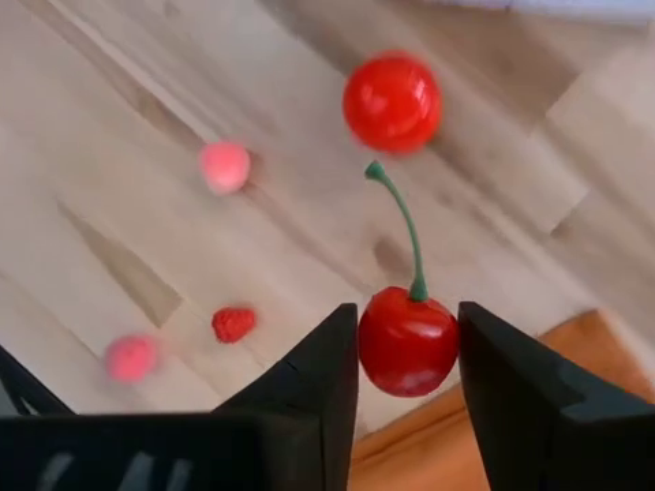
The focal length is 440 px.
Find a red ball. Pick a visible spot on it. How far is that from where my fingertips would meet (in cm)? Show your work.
Where the fingertips would meet: at (415, 321), depth ≈ 10.9 cm
Red ball: at (392, 102), depth ≈ 22.4 cm
Ahead = object depth - fingertip depth = 22.4 - 10.9 = 11.5 cm
Right of the fingertips ≈ 0.0 cm
Down from the fingertips ≈ -9.1 cm
Total distance = sqrt(ahead^2 + right^2 + down^2) = sqrt(11.5^2 + 0.0^2 + (-9.1)^2) = 14.7 cm
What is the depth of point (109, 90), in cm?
29.0
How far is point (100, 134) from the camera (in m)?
0.296
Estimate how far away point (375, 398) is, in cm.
29.3
